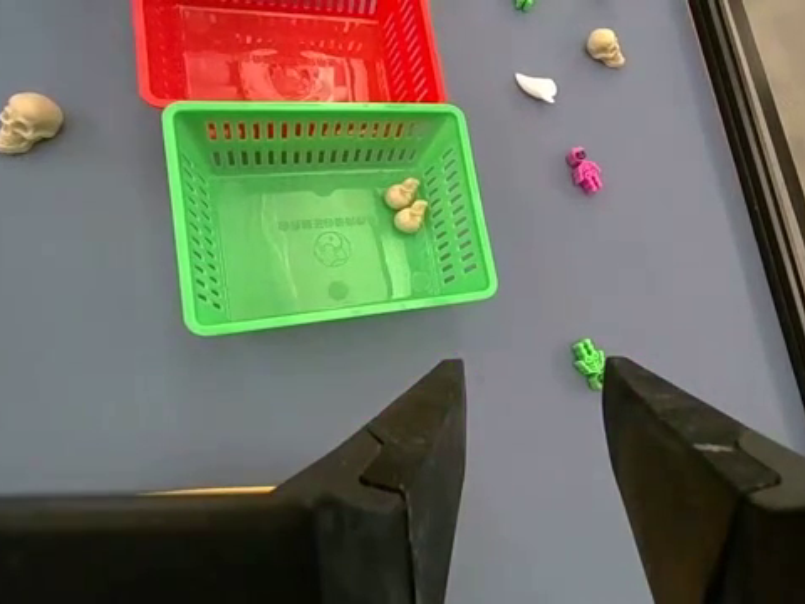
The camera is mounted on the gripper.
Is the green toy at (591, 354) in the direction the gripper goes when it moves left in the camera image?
No.

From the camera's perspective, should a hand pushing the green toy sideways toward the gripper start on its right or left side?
Right.

